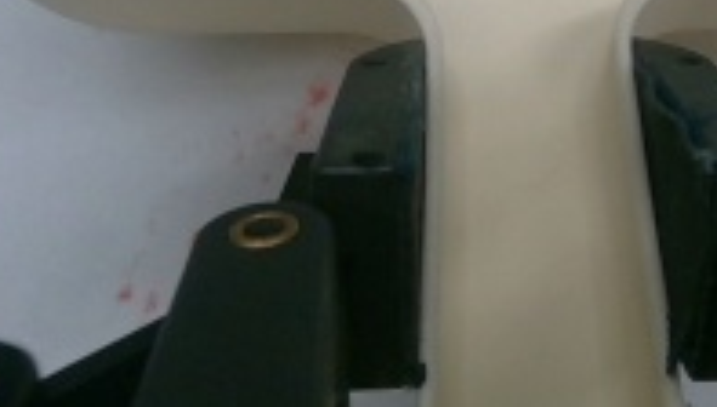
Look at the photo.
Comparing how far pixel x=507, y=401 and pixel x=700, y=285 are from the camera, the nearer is pixel x=700, y=285.
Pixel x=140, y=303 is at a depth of 152 millimetres.
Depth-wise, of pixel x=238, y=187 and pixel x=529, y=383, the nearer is pixel x=529, y=383.
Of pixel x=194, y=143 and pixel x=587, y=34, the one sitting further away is pixel x=194, y=143.
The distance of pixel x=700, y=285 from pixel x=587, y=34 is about 50 millimetres.
